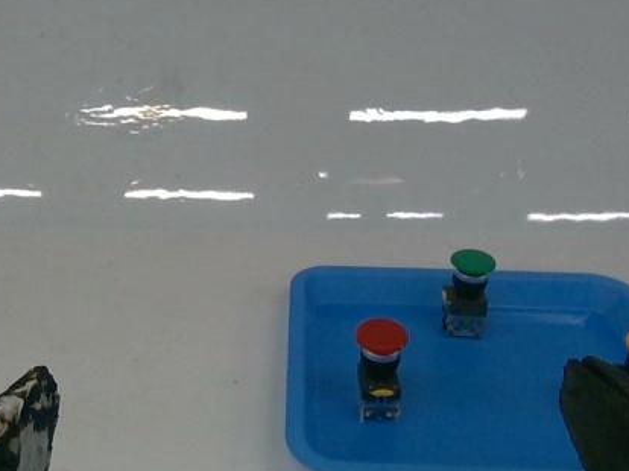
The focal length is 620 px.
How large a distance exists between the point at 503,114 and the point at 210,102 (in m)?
0.357

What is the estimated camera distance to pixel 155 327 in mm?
566

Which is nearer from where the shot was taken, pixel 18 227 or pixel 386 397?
pixel 386 397

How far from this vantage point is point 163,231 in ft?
2.429

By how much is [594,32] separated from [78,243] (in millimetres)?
665

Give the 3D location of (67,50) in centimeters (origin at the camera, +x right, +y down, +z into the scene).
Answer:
(-30.3, -22.8, 72.9)

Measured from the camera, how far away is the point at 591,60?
30.21 inches

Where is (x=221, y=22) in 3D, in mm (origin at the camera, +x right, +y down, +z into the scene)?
(-114, -259, 735)

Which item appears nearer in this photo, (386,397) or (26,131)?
(386,397)

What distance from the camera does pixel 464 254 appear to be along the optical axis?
0.547 meters

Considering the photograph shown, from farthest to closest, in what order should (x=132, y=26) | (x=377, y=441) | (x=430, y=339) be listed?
1. (x=132, y=26)
2. (x=430, y=339)
3. (x=377, y=441)

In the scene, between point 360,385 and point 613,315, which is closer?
point 360,385

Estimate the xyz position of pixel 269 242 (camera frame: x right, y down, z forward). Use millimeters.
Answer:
(-54, 7, 721)

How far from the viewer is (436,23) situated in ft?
2.459

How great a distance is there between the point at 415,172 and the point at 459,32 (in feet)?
0.570

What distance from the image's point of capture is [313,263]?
677 millimetres

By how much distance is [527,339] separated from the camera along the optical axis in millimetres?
566

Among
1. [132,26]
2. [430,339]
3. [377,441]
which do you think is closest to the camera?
[377,441]

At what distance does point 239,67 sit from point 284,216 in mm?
190

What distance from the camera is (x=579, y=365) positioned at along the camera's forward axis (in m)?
0.103

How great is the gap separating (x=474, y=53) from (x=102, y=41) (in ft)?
1.479

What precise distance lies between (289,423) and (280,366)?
0.313 feet

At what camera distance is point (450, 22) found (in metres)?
0.750
